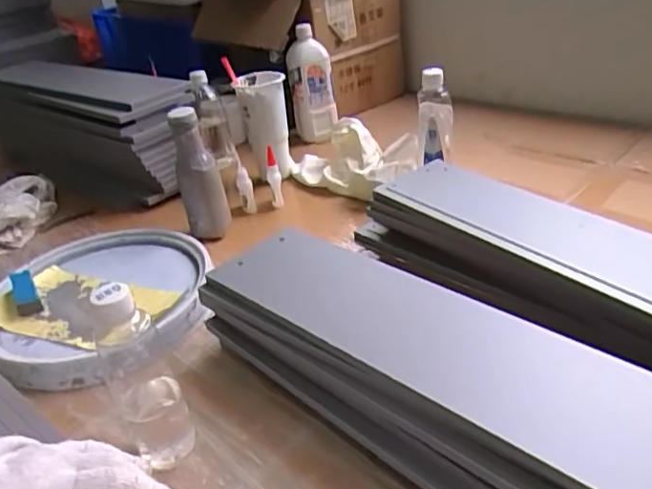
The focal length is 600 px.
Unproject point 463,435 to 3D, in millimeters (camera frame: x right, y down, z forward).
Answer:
(108, 150, 462)

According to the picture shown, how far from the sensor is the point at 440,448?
0.481 metres

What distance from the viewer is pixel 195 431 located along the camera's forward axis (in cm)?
61.0

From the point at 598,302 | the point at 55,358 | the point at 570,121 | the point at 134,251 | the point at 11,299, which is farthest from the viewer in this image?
the point at 570,121

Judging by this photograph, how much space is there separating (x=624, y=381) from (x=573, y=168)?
2.054ft

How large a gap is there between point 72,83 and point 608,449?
123.5cm

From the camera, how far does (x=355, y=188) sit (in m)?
0.992

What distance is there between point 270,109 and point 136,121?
9.11 inches

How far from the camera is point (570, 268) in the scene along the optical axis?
63.0 centimetres

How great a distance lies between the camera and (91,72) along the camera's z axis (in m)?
1.296

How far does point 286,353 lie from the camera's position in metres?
0.599

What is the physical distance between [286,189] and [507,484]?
73.3cm

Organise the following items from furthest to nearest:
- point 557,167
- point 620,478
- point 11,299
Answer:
point 557,167 → point 11,299 → point 620,478

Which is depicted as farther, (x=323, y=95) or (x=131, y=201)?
(x=323, y=95)

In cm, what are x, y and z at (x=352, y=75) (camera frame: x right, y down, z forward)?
(6.0, -37.7, 134.4)

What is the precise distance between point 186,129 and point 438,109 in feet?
1.310

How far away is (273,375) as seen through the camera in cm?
63.3

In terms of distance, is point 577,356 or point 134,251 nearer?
point 577,356

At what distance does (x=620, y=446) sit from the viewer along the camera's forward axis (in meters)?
0.488

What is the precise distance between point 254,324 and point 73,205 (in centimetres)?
71.6

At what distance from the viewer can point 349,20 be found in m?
1.300

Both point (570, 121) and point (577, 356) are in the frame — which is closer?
point (577, 356)

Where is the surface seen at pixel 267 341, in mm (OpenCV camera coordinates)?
(-60, 101, 619)
